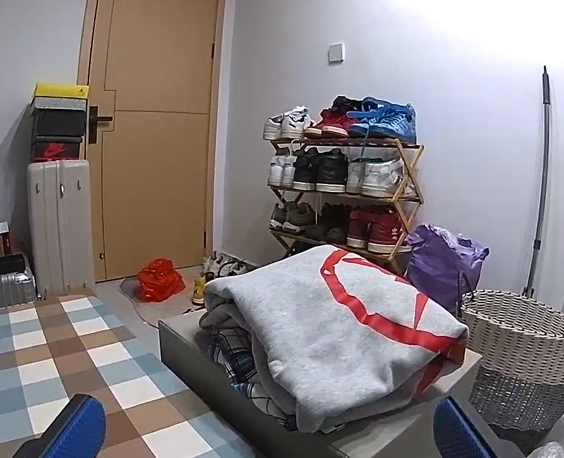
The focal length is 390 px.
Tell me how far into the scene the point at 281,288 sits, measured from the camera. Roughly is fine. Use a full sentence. The distance from the camera to the point at 281,288 is 0.30 m.
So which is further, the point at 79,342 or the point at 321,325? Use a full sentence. Checking the point at 79,342 against the point at 321,325, the farther from the camera turns out to be the point at 79,342.
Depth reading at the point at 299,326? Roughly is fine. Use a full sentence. The z-distance from the camera to the point at 299,326 is 0.27 m.
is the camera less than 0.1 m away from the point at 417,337 No.
